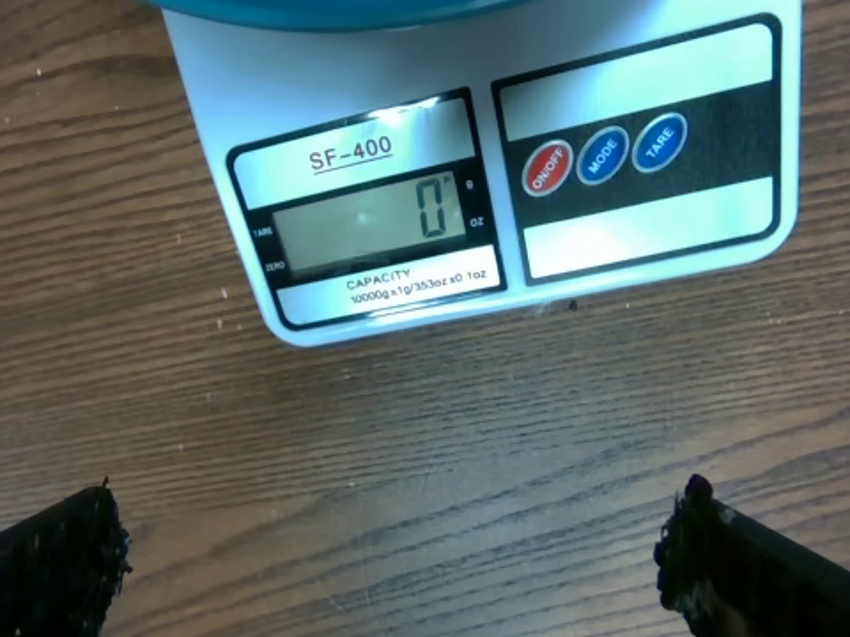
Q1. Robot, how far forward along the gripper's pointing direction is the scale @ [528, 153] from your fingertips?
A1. 0.084 m

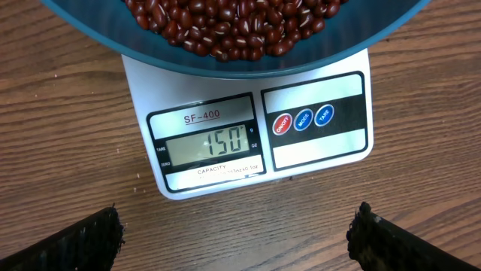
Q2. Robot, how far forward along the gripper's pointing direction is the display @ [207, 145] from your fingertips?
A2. 0.071 m

